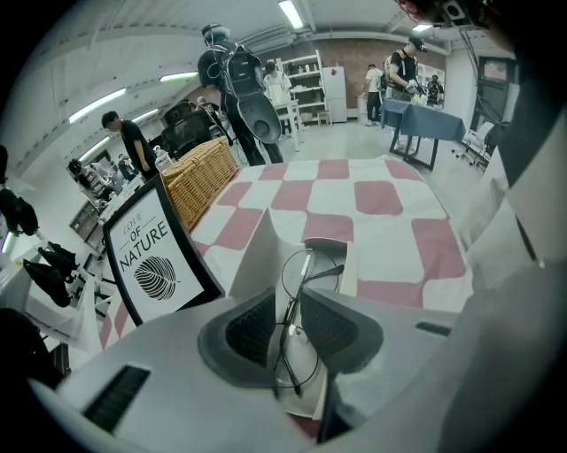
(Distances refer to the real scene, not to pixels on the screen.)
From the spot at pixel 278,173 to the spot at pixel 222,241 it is 19 cm.
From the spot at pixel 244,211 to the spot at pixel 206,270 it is 13 cm.
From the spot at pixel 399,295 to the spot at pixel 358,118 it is 480 cm.
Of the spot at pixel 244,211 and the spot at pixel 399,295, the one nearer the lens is the spot at pixel 399,295.
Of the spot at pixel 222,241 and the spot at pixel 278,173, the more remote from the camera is the spot at pixel 278,173.
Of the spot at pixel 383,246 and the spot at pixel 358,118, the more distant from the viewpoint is the spot at pixel 358,118.
